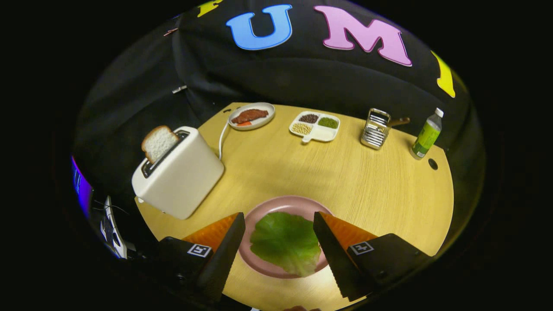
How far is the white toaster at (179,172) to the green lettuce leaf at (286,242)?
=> Around 26.3 centimeters.
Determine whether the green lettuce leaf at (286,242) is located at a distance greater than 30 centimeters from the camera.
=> no
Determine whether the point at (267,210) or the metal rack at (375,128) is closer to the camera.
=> The point at (267,210) is nearer the lens.
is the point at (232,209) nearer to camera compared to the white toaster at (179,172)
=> no
